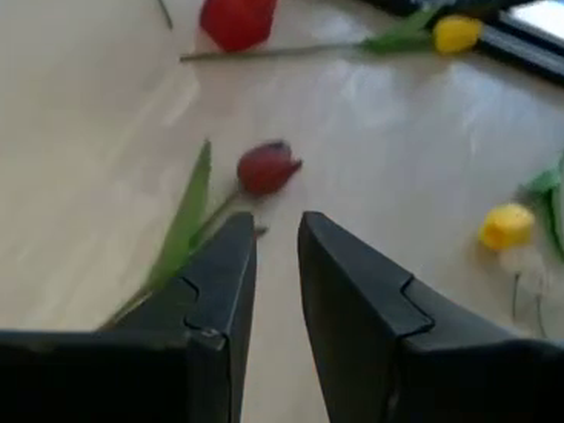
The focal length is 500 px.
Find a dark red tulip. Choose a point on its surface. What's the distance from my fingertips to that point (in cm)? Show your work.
Where the fingertips would meet: pixel (264, 240), depth ≈ 11.0 cm
Dark red tulip: pixel (266, 166), depth ≈ 36.6 cm
Ahead = object depth − fingertip depth = 36.6 − 11.0 = 25.6 cm
Right of the fingertips ≈ 2.5 cm
Down from the fingertips ≈ -0.9 cm
Straight-line distance = √(ahead² + right² + down²) = √(25.6² + 2.5² + (-0.9)²) = 25.7 cm
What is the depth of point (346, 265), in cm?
7.9
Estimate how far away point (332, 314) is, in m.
0.07
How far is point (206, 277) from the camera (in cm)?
7.4
